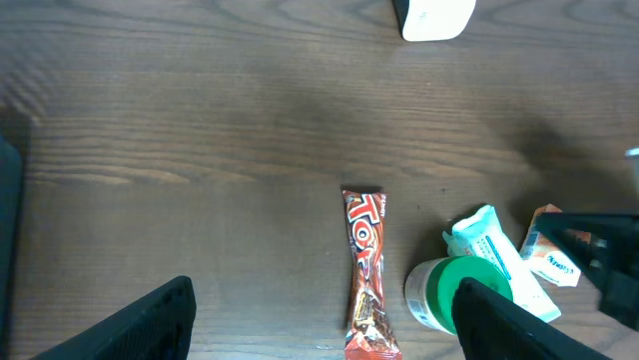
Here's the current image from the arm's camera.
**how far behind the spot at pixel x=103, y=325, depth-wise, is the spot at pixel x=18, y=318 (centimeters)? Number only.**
23.4

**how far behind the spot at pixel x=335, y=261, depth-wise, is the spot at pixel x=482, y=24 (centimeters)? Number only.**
12.3

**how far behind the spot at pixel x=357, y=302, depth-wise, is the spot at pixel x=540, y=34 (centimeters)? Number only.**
16.3

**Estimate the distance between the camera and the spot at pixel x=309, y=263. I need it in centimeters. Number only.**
33.9

